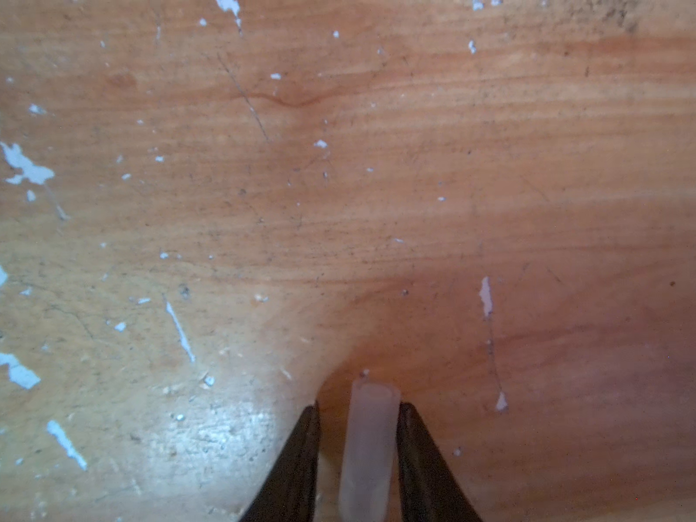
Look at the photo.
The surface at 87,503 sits 103mm from the camera.
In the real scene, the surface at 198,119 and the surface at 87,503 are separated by 126mm, point to point.
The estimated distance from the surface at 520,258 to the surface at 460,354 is 37mm.
